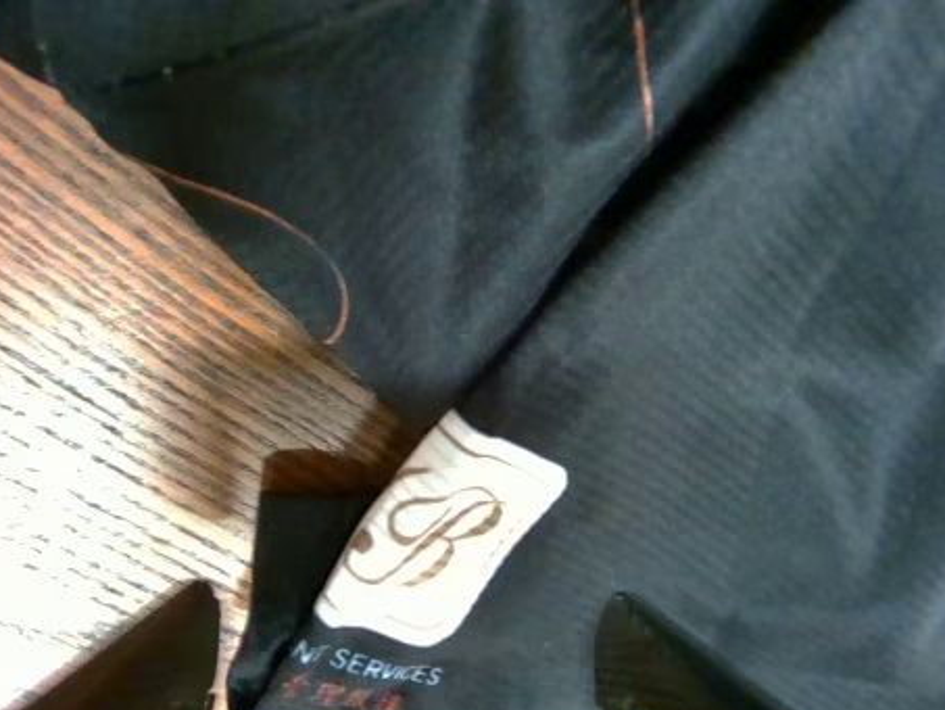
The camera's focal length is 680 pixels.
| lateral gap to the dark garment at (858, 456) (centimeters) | right: 7.9 |
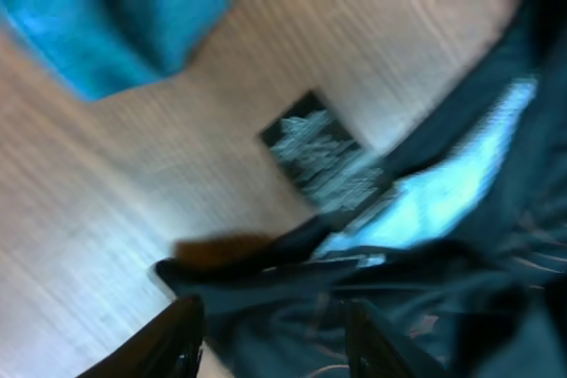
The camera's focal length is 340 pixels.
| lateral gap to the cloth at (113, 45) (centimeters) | left: 5.1 |
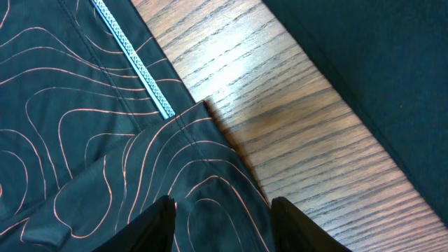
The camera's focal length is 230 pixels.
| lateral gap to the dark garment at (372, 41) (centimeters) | right: 8.0 |
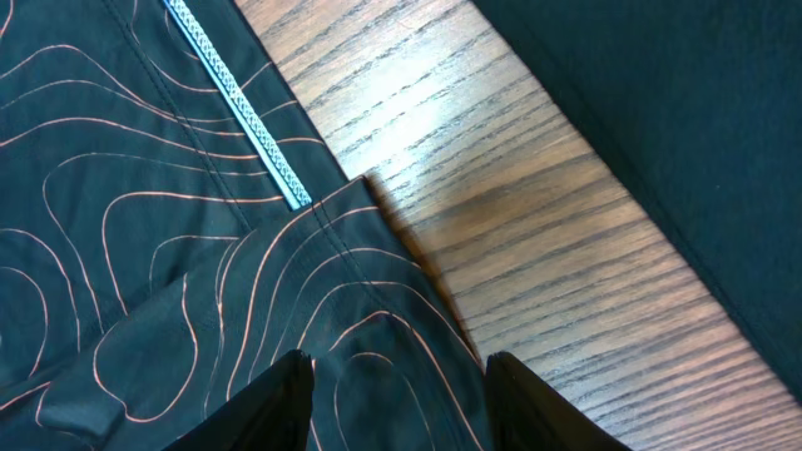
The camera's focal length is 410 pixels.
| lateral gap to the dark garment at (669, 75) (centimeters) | right: 8.1 |
